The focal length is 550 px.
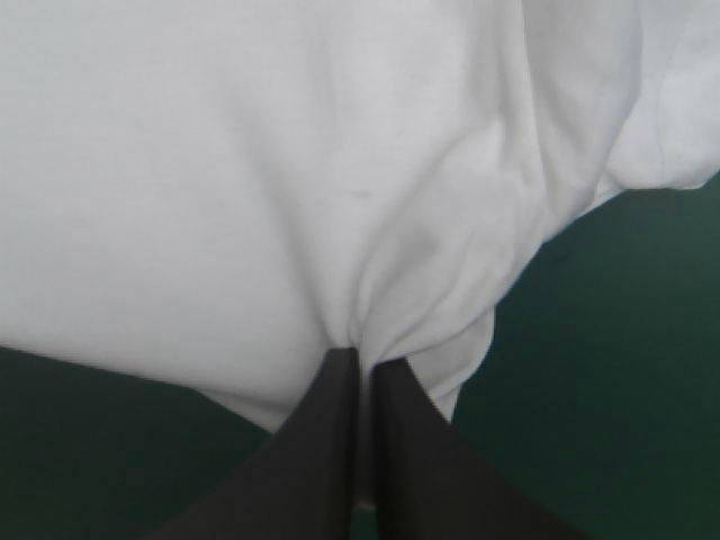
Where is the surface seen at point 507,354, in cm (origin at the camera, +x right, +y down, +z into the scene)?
(4.9, 3.7, 18.4)

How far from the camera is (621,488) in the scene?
0.19 meters

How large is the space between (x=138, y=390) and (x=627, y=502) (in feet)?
0.58

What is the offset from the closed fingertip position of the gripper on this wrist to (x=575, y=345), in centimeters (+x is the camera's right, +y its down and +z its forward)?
(6.8, 0.1, 5.7)

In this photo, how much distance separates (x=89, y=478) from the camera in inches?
8.82

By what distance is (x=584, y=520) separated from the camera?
19.9 centimetres

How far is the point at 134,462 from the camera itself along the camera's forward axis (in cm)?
21.9

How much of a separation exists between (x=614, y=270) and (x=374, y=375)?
0.10m

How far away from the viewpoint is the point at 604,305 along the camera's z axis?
174 mm

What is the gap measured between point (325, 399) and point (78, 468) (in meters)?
0.18

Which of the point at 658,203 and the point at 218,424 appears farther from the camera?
the point at 218,424

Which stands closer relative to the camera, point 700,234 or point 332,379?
point 332,379

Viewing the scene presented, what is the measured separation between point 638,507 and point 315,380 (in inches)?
6.09

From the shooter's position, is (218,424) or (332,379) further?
(218,424)

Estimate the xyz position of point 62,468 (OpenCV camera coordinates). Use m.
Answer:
(-0.119, 0.090, 0.225)

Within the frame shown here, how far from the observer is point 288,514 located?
0.208 feet

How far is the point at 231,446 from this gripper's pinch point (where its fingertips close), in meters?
0.11

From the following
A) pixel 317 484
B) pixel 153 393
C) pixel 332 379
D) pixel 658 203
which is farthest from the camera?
pixel 153 393

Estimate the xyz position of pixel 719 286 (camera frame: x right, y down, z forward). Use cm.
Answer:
(10.7, 1.3, 16.7)

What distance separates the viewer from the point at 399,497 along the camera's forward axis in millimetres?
71

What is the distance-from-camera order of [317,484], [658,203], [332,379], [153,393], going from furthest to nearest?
1. [153,393]
2. [658,203]
3. [332,379]
4. [317,484]

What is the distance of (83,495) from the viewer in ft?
0.74

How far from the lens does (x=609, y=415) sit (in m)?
0.18

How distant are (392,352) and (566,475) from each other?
0.12 m

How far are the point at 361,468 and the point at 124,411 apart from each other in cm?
13.5

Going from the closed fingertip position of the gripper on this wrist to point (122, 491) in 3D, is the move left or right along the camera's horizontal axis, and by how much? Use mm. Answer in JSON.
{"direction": "left", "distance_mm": 96}

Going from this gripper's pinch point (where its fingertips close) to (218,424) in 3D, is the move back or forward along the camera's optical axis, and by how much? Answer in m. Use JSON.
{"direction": "forward", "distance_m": 0.085}
